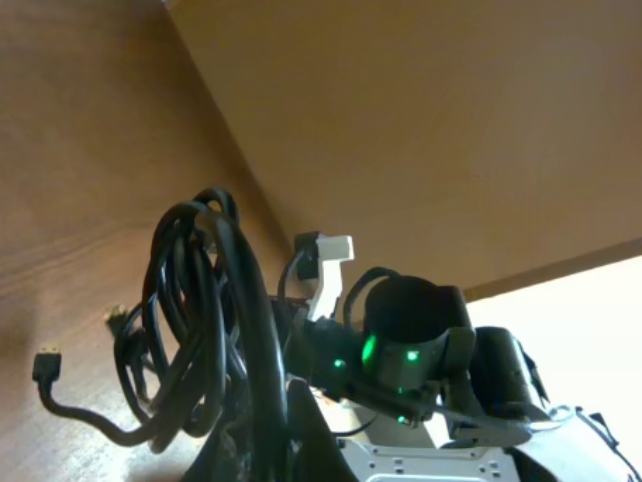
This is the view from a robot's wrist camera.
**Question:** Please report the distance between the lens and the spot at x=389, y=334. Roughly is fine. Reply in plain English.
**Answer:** The spot at x=389, y=334 lies at roughly 0.30 m from the camera.

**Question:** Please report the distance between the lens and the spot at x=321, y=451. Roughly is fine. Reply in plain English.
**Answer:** The spot at x=321, y=451 lies at roughly 0.07 m from the camera.

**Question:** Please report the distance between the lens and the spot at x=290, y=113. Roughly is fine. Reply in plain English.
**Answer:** The spot at x=290, y=113 lies at roughly 0.97 m from the camera.

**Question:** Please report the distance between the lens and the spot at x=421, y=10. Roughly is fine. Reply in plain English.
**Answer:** The spot at x=421, y=10 lies at roughly 0.86 m from the camera.

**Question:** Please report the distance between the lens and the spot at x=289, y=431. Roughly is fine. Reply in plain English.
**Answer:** The spot at x=289, y=431 lies at roughly 0.07 m from the camera.

